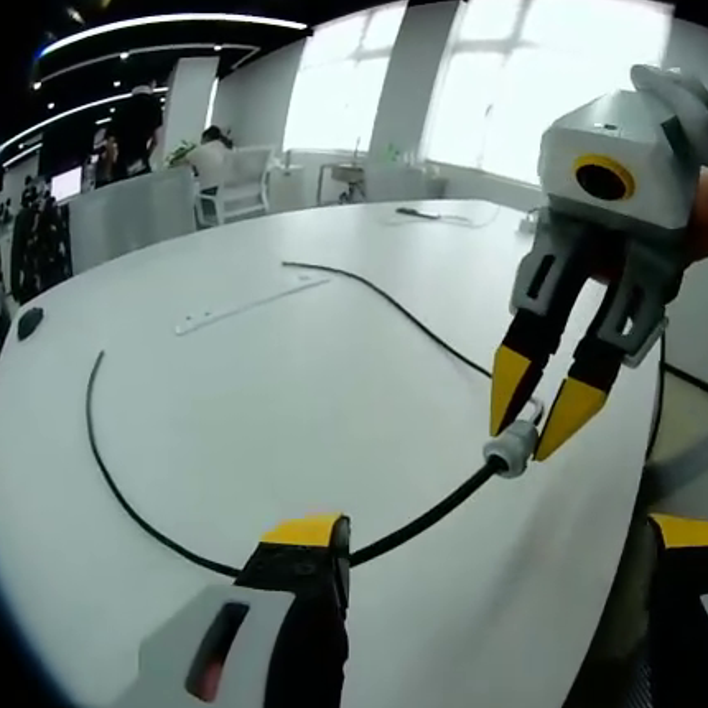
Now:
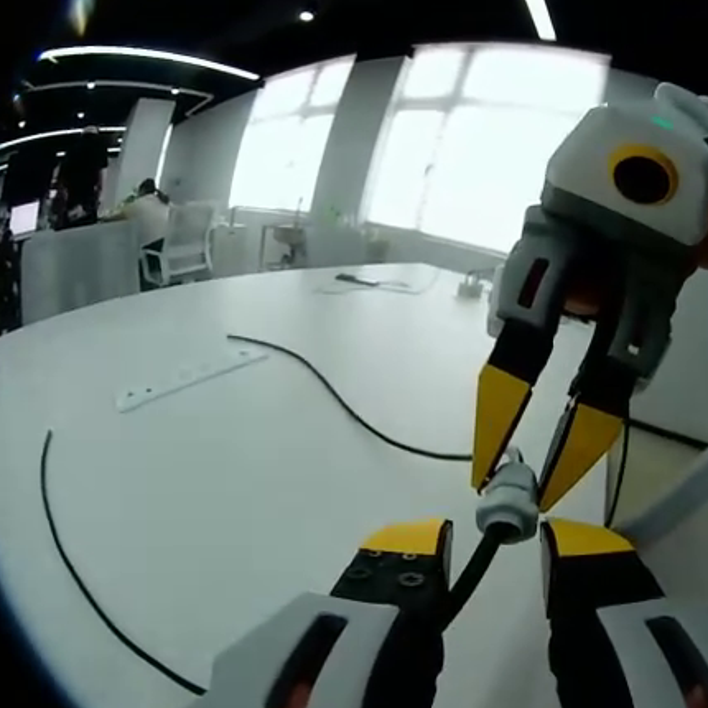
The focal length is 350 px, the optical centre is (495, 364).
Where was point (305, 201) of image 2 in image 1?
[363, 141]
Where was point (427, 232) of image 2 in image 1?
[488, 171]
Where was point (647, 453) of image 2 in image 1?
[689, 407]
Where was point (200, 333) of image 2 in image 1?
[259, 262]
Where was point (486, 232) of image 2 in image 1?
hidden
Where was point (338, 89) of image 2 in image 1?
[392, 33]
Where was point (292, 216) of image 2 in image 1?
[350, 156]
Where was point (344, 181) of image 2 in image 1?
[403, 121]
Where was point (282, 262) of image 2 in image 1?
[340, 200]
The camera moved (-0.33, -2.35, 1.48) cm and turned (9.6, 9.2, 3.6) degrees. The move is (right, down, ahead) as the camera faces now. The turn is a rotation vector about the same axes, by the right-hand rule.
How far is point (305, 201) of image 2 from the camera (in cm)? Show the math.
Match in image 1: (363, 141)
Lens distortion: too large to triangulate
Estimated depth ≈ 291.5 cm
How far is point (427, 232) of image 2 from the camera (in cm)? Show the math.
Match in image 1: (488, 171)
Lens distortion: too large to triangulate
Estimated depth ≈ 259.8 cm
